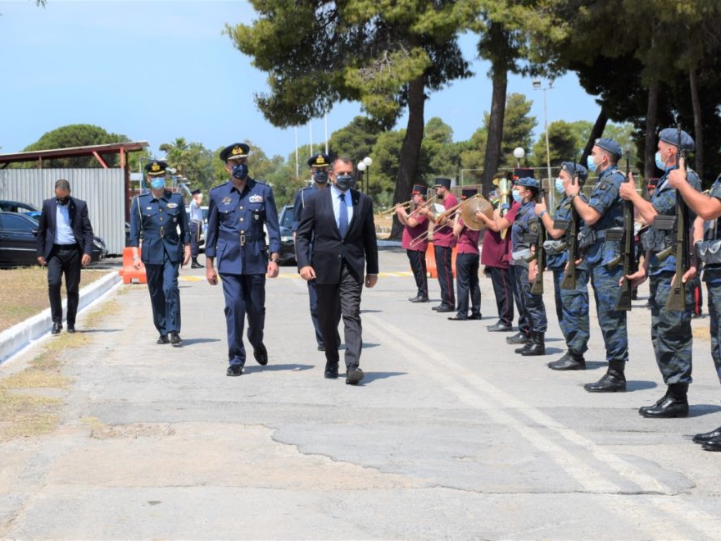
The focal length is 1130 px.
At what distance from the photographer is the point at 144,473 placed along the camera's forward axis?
6.15m

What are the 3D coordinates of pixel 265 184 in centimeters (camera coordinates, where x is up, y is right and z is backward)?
(78, -87, -1034)

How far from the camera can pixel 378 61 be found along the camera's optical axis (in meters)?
37.3

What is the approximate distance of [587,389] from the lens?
30.0ft

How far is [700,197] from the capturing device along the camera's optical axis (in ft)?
21.8

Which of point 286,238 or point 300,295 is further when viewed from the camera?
point 286,238

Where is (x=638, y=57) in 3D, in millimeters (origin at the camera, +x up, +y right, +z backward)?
(6619, 8659, -35233)

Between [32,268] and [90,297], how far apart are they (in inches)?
309

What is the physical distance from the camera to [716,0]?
1015 inches

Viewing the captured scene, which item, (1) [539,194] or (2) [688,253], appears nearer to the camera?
(2) [688,253]

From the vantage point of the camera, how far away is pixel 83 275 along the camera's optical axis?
972 inches

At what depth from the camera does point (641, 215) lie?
792cm

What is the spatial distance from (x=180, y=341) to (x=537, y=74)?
27.8 metres

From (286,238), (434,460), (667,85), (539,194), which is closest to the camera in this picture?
(434,460)

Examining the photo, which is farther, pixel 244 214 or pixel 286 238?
pixel 286 238

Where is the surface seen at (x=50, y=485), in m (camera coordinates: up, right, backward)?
(-1.13, -1.63, -5.92)

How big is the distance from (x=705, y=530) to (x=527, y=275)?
684 centimetres

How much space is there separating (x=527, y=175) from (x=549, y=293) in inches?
331

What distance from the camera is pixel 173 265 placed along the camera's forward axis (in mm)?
12241

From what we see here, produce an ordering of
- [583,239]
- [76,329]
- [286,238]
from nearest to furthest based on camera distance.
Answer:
[583,239] < [76,329] < [286,238]

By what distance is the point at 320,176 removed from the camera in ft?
36.9

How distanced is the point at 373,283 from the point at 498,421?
7.33ft

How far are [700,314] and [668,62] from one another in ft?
67.1
